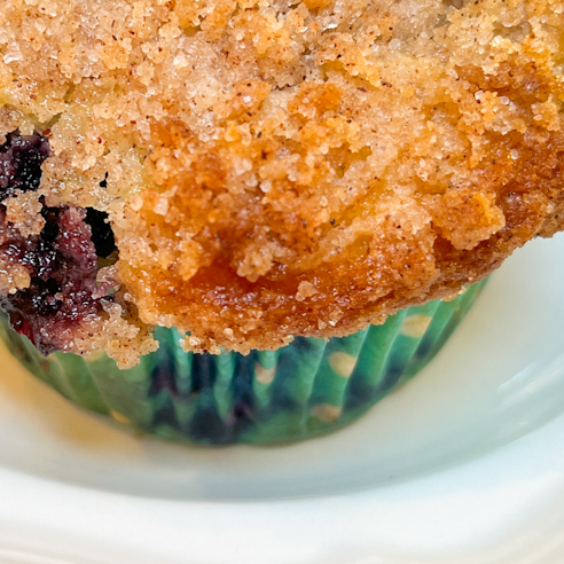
The estimated depth of the pleated muffin wrapper from the camera is 17.0 cm.
The estimated depth of the surface at 204,240 from the camera is 14.8 cm.
The estimated depth of the golden brown crust from the camera is 15.2 cm.
The estimated depth of the surface at 208,158 from the camera is 14.8 cm.
The estimated depth of the surface at 53,320 from the camera is 15.4 cm.
The estimated depth of the surface at 86,65 from the camera is 15.2 cm.
The straight-line distance between the golden brown crust at pixel 265,46 and the pleated muffin wrapper at pixel 247,380 is 3.9 cm.
